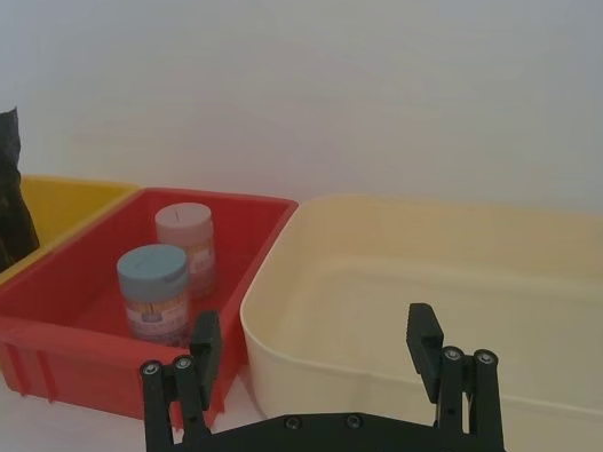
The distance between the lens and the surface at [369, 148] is 18.3 inches.
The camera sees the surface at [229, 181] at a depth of 20.6 inches.
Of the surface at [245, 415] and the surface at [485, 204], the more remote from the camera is the surface at [485, 204].
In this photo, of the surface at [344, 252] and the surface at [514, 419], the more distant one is the surface at [344, 252].
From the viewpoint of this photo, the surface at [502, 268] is 17.0 inches away.
